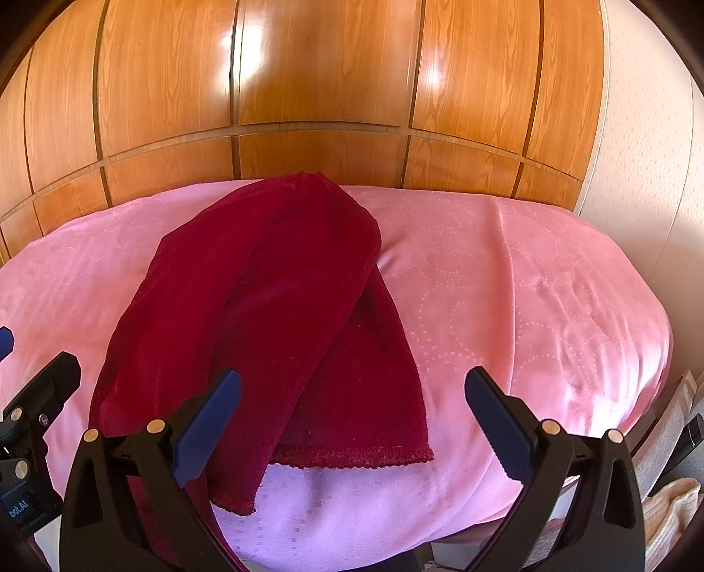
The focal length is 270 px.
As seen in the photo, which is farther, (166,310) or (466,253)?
(466,253)

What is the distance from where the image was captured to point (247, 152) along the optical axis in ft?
1.74

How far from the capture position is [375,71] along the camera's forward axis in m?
0.45

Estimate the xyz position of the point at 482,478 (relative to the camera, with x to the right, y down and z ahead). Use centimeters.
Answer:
(9.5, 13.5, 14.9)

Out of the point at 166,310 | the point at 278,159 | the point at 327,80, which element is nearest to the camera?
the point at 166,310

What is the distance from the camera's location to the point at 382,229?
41.1cm

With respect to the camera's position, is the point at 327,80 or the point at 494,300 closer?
the point at 494,300

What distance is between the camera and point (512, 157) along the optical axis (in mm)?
615

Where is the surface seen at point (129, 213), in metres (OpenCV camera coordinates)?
(-0.500, -0.180, 0.436)

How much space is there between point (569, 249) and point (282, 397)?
606mm

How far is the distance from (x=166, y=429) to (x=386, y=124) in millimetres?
659

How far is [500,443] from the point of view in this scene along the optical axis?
71 mm

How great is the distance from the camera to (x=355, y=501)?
142mm

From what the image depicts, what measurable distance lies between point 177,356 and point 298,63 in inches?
23.17

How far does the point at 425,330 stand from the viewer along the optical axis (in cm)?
25.7

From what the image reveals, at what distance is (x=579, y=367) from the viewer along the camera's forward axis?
0.722ft

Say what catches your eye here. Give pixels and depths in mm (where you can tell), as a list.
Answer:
- dark red garment [282, 308]
- pink bedcover [528, 308]: 290 mm
- pale wall [638, 154]

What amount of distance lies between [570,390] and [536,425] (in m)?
0.22
